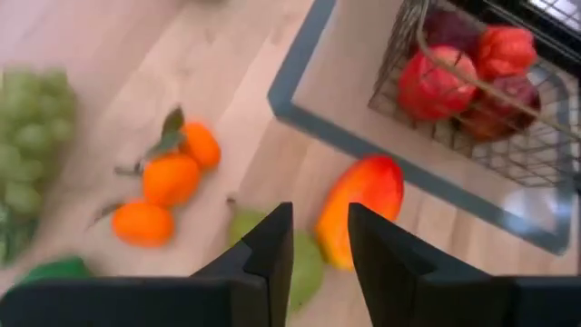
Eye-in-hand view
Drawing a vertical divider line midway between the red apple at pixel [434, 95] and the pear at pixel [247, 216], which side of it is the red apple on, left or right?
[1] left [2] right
2
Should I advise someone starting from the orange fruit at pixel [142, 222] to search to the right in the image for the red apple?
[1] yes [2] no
1
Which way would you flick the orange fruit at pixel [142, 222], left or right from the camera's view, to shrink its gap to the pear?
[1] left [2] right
2
